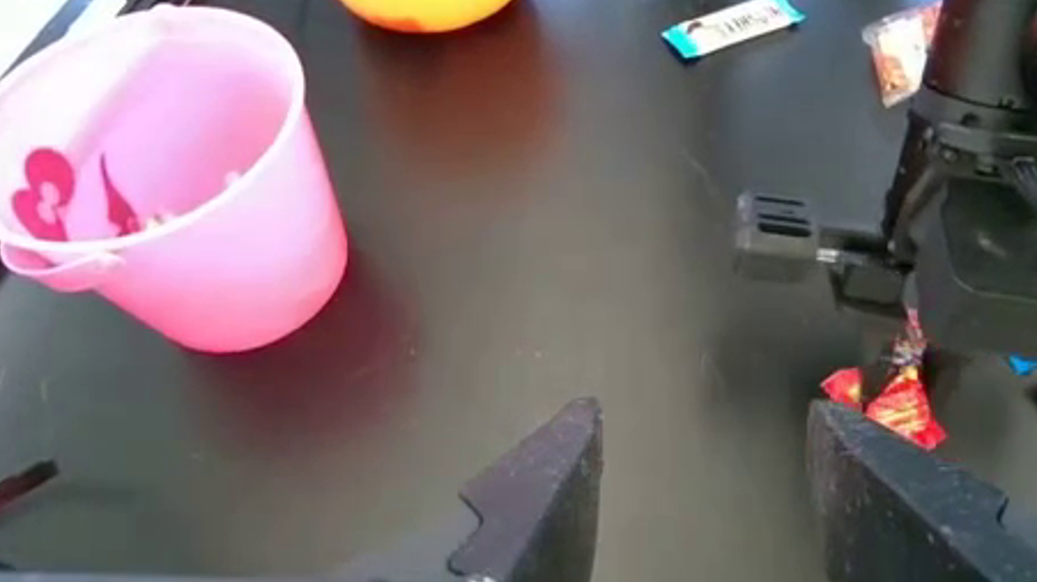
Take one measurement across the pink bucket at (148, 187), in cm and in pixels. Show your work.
Physical span ≈ 15.9 cm
Opposite edges: (103, 28), (186, 347)
Span in pixels = √((186 - 103)² + (347 - 28)²) = 330 px
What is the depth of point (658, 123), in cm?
47.2
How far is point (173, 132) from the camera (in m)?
0.398
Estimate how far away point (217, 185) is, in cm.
42.5
